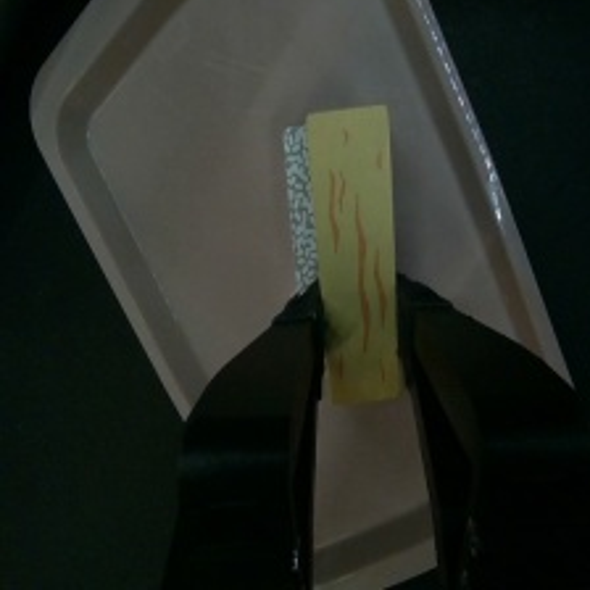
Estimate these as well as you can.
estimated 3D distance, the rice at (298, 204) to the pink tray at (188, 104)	0.06 metres.
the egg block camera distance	0.12 metres.
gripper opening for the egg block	0.02 metres.
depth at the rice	0.14 metres.
